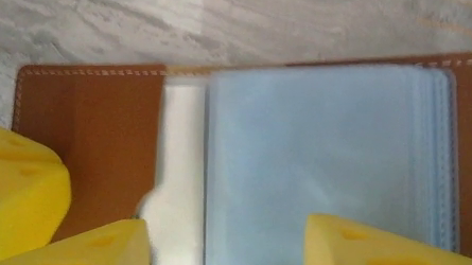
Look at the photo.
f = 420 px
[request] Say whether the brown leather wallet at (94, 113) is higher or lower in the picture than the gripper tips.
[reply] higher
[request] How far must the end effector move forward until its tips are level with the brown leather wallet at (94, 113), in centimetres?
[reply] 6.4
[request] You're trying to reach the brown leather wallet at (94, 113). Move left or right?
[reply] left
